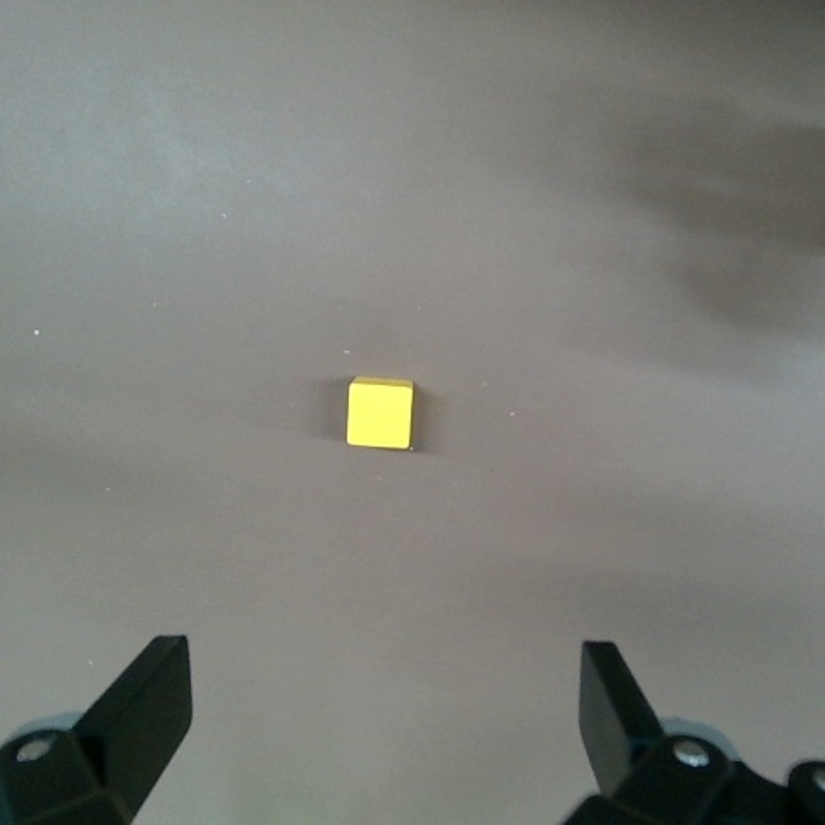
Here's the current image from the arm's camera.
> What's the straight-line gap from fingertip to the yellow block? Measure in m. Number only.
0.368
